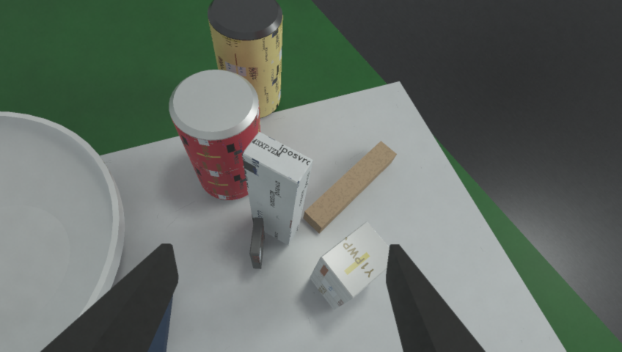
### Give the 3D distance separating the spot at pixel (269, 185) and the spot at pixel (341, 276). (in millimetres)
82 mm.

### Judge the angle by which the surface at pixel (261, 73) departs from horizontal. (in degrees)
90 deg.

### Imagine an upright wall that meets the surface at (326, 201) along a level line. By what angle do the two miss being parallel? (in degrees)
90 deg.

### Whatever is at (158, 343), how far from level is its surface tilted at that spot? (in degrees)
0 deg.

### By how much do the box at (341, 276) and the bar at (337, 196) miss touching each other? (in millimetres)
28 mm.

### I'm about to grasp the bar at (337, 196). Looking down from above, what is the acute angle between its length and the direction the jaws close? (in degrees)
46 deg.

